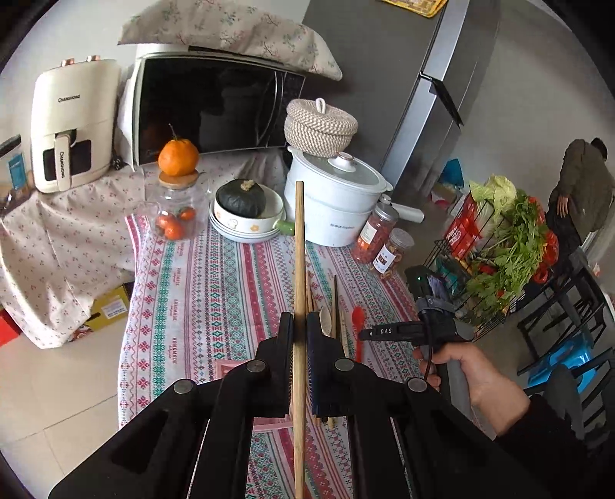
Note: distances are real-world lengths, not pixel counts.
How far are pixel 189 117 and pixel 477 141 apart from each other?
2906mm

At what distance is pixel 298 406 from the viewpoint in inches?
5.17

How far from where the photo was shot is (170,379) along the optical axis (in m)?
0.259

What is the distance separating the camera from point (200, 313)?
1.147ft

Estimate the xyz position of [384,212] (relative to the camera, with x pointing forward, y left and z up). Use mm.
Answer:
(477, -181, 99)

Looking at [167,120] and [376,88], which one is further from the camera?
[376,88]

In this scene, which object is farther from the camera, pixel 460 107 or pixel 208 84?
pixel 460 107

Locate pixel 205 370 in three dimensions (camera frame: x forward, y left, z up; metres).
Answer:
(0.288, 0.134, -0.158)

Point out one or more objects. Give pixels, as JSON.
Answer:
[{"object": "wooden chopstick", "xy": [299, 246]}]

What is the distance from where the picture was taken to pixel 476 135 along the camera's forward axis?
6.111 feet

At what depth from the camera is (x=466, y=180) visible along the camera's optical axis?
213.7 cm

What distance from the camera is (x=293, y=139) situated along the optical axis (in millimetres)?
485

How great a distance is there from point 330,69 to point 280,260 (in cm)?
55.0

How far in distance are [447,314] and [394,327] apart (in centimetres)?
7.3

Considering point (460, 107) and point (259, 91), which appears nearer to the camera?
point (259, 91)

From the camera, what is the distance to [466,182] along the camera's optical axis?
84.68 inches

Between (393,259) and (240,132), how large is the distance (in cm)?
50.3

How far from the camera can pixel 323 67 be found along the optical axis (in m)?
0.494
